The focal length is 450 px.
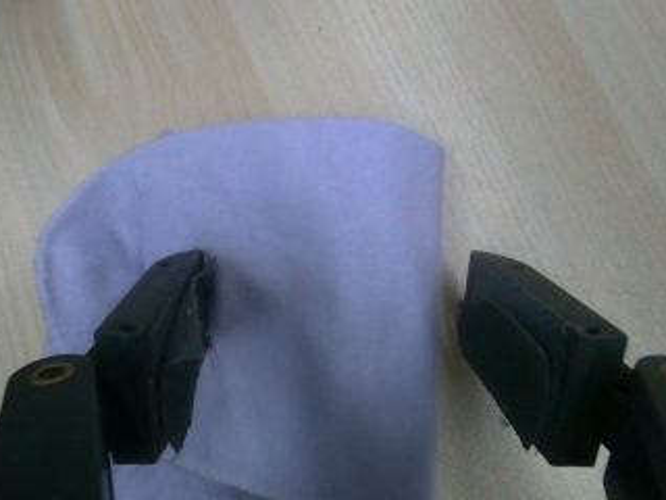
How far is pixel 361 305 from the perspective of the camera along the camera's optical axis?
10.9 cm

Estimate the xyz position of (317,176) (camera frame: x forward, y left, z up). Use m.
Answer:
(0.113, 0.004, 0.018)

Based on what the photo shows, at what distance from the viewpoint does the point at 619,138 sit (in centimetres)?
12.3

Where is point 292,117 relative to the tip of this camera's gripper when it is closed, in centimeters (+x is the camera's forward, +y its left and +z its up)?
(1.5, 1.0, 4.4)

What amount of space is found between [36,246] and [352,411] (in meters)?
0.10

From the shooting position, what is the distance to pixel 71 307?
0.10 metres

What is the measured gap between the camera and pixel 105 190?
103 mm

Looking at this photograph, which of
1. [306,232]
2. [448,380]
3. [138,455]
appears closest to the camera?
[138,455]

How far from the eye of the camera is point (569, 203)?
121 mm

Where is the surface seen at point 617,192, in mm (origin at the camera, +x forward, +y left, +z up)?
(121, -72, 15)

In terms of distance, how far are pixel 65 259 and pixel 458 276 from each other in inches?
3.81

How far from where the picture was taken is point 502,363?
3.23 inches

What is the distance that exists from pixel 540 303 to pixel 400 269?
0.04 m

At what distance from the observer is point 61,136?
132 mm

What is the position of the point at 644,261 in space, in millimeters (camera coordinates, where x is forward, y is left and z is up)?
(119, -77, -3)

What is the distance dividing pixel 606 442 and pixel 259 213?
0.07m

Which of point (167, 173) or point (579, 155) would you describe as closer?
point (167, 173)

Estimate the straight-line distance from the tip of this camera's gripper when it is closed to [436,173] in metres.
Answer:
0.04

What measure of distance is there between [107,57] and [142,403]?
11.7 centimetres

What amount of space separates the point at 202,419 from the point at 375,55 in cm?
10.6

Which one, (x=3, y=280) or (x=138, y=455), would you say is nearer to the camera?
(x=138, y=455)

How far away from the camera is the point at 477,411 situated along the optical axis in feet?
0.38

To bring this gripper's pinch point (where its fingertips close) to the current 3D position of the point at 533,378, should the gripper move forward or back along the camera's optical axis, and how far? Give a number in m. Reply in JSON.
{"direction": "back", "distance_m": 0.039}

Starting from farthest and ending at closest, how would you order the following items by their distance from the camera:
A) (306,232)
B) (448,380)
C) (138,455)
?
(448,380) → (306,232) → (138,455)

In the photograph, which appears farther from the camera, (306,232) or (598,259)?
(598,259)

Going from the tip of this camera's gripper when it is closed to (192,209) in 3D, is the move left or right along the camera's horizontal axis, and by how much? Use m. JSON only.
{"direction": "left", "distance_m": 0.030}

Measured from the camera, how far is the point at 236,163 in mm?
104
